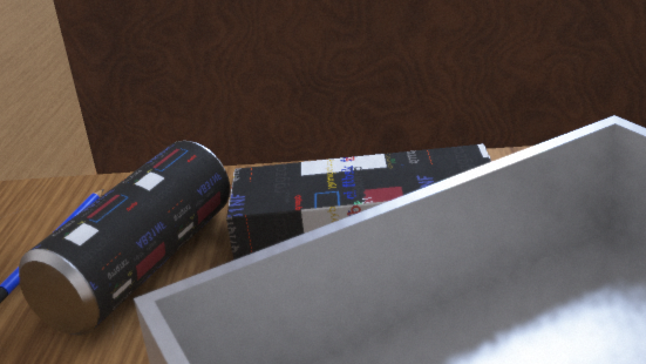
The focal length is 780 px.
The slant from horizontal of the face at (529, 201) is 90 degrees.
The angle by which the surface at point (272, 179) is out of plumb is 90 degrees.
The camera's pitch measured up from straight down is 61 degrees.
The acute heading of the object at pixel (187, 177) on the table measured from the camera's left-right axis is 64 degrees.
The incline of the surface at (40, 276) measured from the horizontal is 90 degrees.
